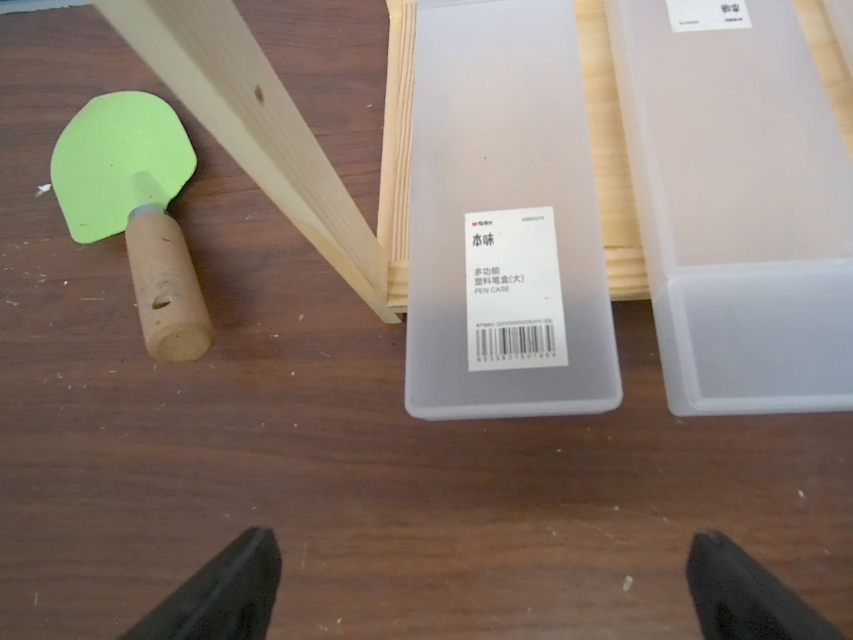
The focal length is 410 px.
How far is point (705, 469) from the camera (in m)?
0.166
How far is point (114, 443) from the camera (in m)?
0.185
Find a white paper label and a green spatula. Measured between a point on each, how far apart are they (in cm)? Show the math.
White paper label: at (515, 324), depth ≈ 13.5 cm
Green spatula: at (121, 158), depth ≈ 22.8 cm
Gap in the image plane ≈ 23.0 cm
Depth gap = 22.8 - 13.5 = 9.3 cm
Straight-line distance = √(gap in the image plane² + depth gap²) = √(23.0² + 9.3²) = 24.8 cm
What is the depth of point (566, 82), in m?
0.170
